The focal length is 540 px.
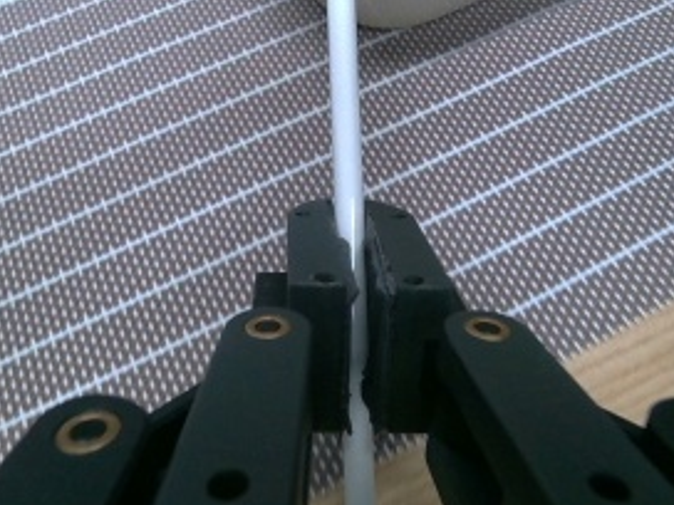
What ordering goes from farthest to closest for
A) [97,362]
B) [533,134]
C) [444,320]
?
[533,134] → [97,362] → [444,320]

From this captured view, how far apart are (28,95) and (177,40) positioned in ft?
0.133

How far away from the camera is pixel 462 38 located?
5.47 inches

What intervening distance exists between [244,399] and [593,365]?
77 millimetres

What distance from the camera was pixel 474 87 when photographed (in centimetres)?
13.3

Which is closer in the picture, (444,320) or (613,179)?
(444,320)

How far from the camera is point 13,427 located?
10.3 centimetres

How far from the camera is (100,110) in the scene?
13.2 centimetres

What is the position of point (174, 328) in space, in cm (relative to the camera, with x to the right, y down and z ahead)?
(-3.4, 1.6, 11.1)

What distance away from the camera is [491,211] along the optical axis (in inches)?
4.74

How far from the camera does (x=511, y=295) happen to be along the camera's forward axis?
11.3cm

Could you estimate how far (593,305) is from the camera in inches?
4.41

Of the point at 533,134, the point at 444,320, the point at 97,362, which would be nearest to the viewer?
the point at 444,320

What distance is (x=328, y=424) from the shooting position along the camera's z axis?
8.4cm

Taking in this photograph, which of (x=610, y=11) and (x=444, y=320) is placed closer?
(x=444, y=320)

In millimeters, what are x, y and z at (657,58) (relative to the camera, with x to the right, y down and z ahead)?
(79, -48, 136)

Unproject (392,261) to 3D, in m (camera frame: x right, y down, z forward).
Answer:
(0.009, 0.001, 0.086)

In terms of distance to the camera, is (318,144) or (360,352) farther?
(318,144)

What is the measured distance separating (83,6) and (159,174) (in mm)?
62

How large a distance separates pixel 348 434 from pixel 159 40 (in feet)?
0.367

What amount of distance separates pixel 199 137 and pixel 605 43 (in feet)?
0.341

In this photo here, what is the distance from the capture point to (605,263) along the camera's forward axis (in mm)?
115

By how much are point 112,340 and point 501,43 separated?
117 mm
